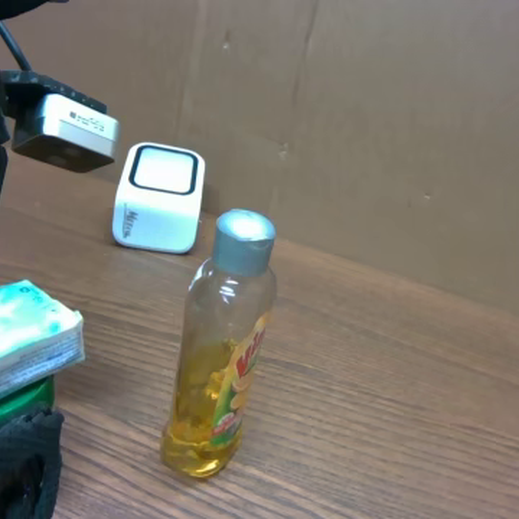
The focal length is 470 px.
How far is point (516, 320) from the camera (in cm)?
60.2
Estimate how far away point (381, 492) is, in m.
0.312
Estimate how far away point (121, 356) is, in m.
0.364
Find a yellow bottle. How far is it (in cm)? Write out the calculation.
Position in the image: (232, 287)
Endpoints: (184, 334), (257, 352)
Size in pixels = sqrt((257 - 184)^2 + (352 - 334)^2) = 75 px
True size ≈ 4.1 cm
Depth = focal length * true size / size in pixels = 470 * 4.1 / 75 = 25.7 cm
